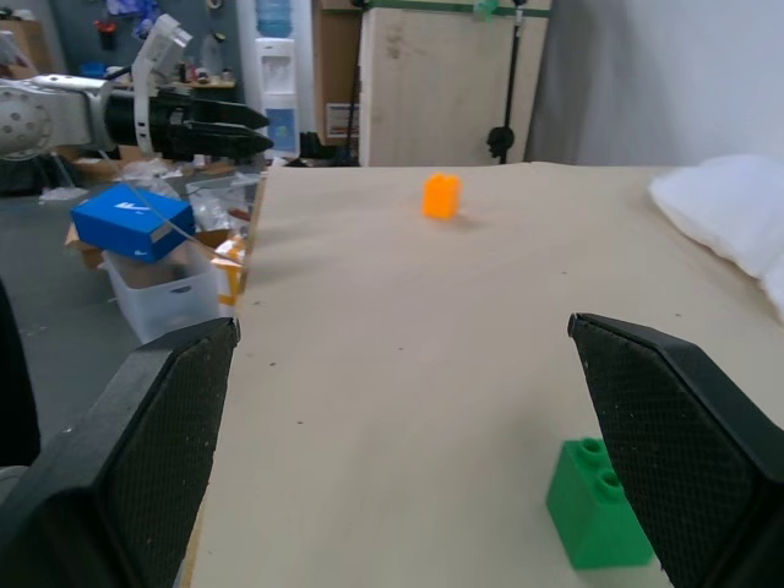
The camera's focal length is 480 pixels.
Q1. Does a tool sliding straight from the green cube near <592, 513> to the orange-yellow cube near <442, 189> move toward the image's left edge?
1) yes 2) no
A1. 1)

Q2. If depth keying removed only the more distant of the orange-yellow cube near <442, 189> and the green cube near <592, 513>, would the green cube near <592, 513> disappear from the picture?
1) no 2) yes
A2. 1)

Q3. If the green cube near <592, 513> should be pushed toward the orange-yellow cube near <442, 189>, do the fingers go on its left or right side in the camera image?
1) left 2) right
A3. 2)

